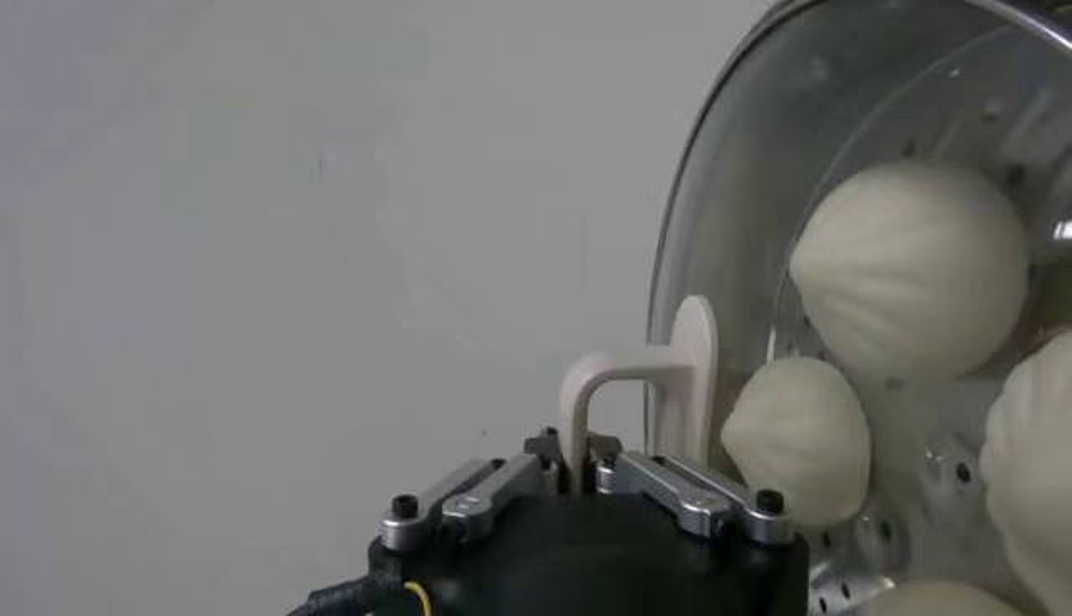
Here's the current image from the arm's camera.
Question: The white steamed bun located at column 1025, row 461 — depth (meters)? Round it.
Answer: 0.11 m

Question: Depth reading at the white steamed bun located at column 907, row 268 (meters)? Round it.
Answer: 0.16 m

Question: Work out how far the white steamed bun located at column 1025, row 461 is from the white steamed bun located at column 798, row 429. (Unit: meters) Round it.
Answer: 0.13 m

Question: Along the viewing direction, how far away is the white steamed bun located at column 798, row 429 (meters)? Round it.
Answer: 0.24 m

